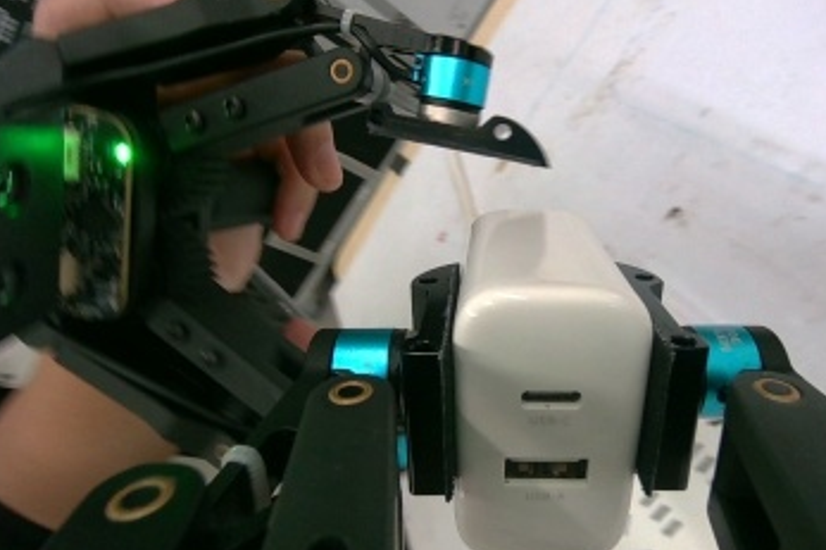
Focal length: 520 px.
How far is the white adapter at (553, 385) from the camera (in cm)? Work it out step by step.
Actual size ~ 2.9 cm
Endpoints: (458, 385), (646, 385)
Apparent size = 646 - 458 = 188 px
Distance = focal length * actual size / apparent size = 520 * 2.9 / 188 = 8.0 cm
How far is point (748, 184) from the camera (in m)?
0.24
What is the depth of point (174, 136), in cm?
12.6
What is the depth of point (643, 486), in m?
0.08
